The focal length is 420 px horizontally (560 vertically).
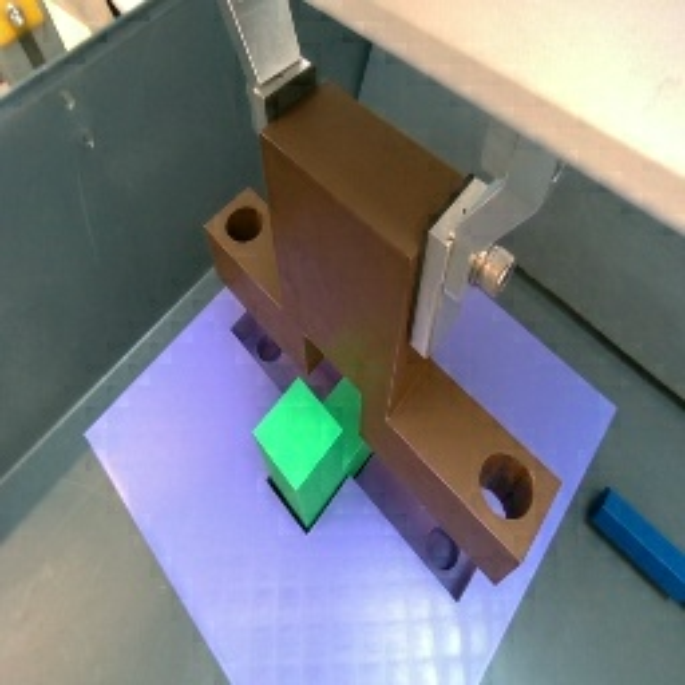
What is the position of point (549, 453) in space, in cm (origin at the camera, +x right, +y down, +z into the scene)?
(12.4, 4.8, 24.0)

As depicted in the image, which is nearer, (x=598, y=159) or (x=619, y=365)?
(x=598, y=159)

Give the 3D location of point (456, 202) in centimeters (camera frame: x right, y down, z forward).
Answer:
(3.3, -2.8, 11.2)

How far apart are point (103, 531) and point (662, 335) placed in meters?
0.409

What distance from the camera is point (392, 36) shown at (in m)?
0.079

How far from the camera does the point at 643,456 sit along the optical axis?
0.293 metres

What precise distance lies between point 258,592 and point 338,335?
12.0cm

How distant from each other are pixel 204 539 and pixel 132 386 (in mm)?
90

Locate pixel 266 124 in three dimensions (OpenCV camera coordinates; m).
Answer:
(-0.022, -0.053, 0.135)

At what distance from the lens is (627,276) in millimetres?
309

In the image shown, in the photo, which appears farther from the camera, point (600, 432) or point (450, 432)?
point (600, 432)

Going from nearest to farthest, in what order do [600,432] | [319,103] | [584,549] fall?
[319,103]
[600,432]
[584,549]

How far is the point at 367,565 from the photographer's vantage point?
8.66 inches

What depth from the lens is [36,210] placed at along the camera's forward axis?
0.256 m

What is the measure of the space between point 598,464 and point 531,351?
0.089 m

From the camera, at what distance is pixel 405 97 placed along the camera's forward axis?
1.259 ft

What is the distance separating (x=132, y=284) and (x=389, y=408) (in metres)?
0.241

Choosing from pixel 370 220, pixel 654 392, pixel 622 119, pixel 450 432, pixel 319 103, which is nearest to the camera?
pixel 622 119

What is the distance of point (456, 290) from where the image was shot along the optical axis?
115mm

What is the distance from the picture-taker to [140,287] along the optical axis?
32.4 centimetres

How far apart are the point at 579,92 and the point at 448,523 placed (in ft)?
0.466

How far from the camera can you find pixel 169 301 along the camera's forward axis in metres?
0.348

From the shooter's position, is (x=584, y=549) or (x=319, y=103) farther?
(x=584, y=549)
